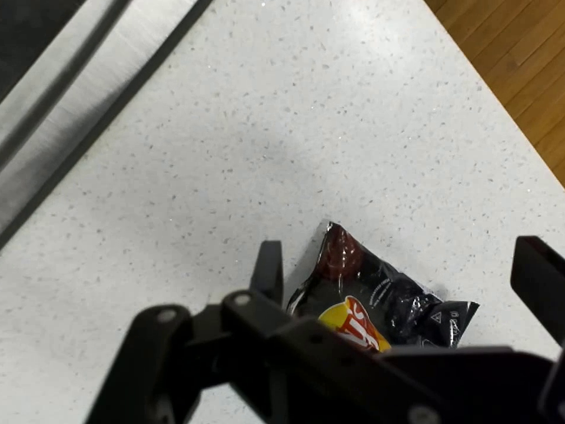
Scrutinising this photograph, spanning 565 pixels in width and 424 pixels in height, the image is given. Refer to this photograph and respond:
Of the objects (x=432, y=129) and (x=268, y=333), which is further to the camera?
(x=432, y=129)

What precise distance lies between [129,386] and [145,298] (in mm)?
249

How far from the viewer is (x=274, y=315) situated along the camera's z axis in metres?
0.106

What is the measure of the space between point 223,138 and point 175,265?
9.9 cm

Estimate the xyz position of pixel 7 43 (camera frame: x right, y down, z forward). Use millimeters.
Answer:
(-215, -133, 356)

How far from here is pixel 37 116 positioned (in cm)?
26.8

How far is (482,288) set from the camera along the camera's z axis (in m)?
0.358

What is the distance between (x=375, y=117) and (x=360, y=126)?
0.012m

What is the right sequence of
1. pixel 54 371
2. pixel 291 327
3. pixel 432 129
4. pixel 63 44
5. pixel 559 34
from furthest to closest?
pixel 559 34, pixel 54 371, pixel 432 129, pixel 63 44, pixel 291 327

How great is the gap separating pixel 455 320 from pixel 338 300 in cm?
10.0

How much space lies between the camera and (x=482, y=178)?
1.046 feet

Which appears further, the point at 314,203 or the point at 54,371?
the point at 54,371

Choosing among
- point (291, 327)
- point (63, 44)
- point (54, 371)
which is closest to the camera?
point (291, 327)

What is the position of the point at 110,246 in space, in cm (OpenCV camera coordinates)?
(-11.7, 2.3, 30.4)

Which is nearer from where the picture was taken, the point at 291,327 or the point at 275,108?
the point at 291,327

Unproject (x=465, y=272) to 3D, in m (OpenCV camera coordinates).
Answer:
(0.153, 0.051, 0.350)

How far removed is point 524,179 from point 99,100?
0.306 m

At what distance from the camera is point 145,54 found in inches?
10.16

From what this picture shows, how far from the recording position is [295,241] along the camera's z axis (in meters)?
0.319

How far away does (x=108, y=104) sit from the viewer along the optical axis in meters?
0.266

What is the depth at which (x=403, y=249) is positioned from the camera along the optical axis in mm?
334

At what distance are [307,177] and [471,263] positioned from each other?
0.161 metres

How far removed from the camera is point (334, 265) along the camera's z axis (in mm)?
303
